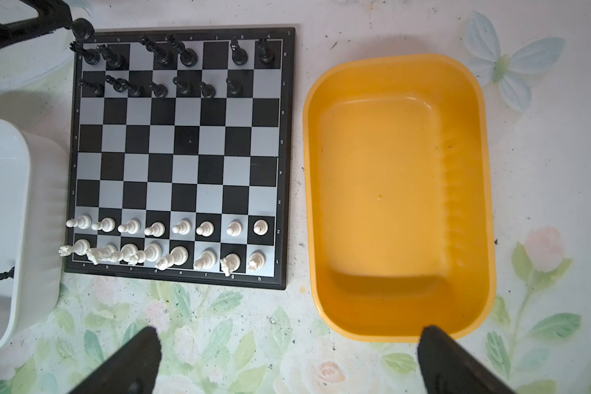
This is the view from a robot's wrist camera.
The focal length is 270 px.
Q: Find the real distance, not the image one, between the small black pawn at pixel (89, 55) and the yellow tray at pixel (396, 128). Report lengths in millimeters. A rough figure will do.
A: 377
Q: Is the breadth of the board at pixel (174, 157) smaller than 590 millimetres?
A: Yes
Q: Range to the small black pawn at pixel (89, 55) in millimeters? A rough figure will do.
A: 326
